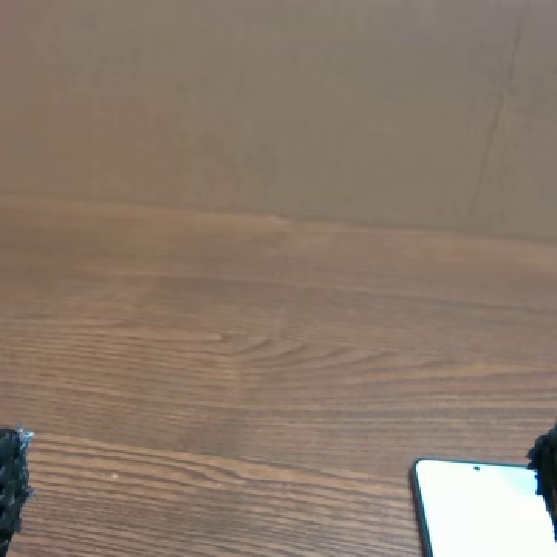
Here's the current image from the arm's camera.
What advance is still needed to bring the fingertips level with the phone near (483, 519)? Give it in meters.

0.115 meters

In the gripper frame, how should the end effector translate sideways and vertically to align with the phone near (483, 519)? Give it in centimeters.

right: 11.6 centimeters, down: 16.3 centimeters

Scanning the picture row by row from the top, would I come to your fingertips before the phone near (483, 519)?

yes

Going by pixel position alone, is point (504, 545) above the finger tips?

no

